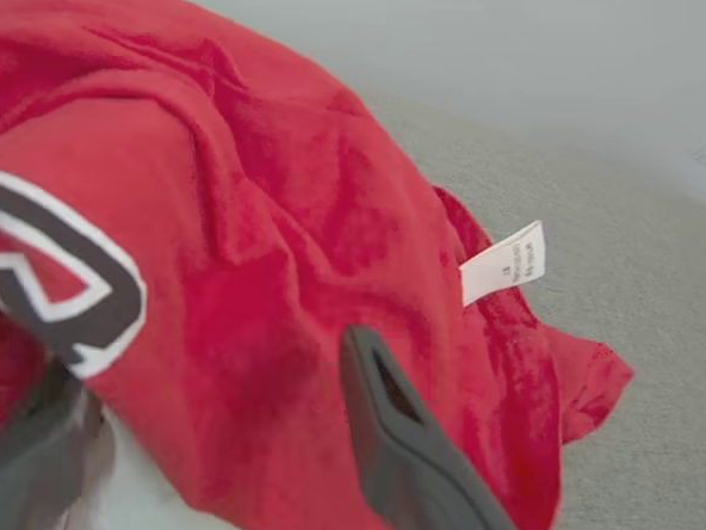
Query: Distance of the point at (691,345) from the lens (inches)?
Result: Somewhere near 12.7 in.
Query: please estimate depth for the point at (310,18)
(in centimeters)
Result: It's 53.7 cm away.
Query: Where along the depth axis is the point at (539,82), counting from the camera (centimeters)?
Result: 62.6 cm, roughly.
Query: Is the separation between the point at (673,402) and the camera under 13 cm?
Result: no
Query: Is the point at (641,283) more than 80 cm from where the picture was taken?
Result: no
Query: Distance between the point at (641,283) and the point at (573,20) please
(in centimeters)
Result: Estimated: 33.1 cm.
